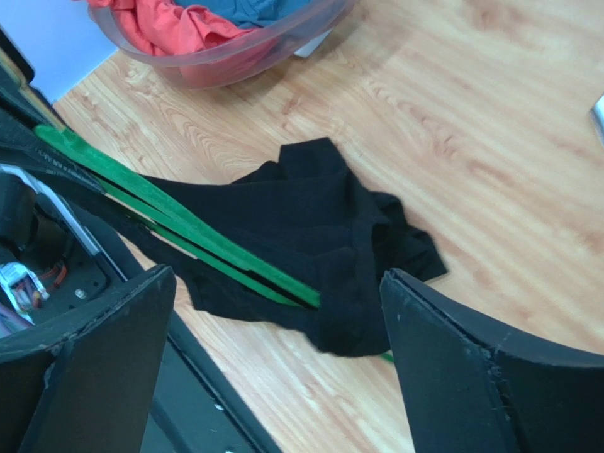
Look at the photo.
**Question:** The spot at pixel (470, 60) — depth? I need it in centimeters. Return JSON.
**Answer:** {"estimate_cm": 52.5}

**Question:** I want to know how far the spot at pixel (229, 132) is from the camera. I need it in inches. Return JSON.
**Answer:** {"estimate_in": 21.6}

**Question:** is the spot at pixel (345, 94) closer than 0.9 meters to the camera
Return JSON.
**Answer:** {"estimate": true}

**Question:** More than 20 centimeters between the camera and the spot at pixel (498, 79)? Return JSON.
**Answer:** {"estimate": true}

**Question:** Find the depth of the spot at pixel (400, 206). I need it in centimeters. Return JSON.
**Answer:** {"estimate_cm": 44.9}

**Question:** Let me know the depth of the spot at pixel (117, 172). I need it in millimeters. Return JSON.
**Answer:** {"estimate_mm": 191}

